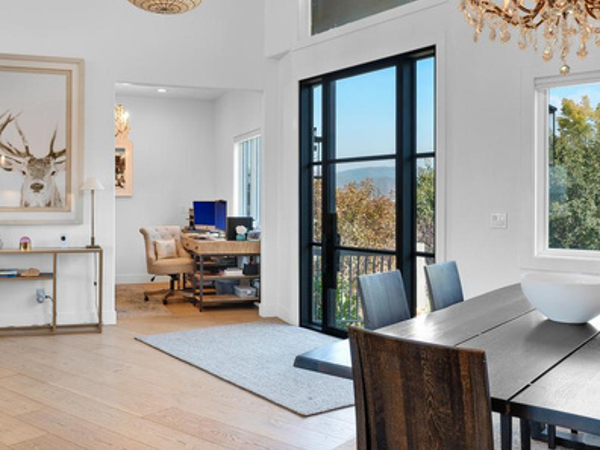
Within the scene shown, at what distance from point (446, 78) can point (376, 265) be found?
1574mm

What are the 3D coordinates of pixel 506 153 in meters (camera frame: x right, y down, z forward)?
(1.30, -0.47, 4.22)

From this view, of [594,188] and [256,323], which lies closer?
[594,188]

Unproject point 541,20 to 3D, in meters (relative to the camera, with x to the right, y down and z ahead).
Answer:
(0.99, -0.86, 2.72)

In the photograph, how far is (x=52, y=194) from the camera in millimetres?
5712

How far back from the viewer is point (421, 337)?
2.20 metres

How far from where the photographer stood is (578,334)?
7.97 feet

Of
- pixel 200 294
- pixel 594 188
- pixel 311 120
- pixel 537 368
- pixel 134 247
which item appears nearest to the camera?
pixel 537 368

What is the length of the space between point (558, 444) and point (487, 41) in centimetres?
246

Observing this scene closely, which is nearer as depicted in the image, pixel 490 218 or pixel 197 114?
pixel 490 218

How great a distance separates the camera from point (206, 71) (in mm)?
6218

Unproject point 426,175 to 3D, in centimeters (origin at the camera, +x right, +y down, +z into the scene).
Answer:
(91, -38, 483)

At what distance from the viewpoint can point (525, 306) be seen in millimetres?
2931

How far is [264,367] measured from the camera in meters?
4.52

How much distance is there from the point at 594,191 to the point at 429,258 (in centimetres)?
123

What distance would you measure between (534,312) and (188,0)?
2419 mm

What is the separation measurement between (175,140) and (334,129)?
399 centimetres

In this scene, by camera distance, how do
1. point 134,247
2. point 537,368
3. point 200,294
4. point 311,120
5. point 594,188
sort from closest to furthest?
1. point 537,368
2. point 594,188
3. point 311,120
4. point 200,294
5. point 134,247

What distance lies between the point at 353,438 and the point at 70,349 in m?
2.73

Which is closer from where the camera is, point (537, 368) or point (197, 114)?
point (537, 368)

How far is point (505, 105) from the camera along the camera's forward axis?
4.21m

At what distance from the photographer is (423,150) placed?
4.84 metres

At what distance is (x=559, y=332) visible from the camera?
2.44 m
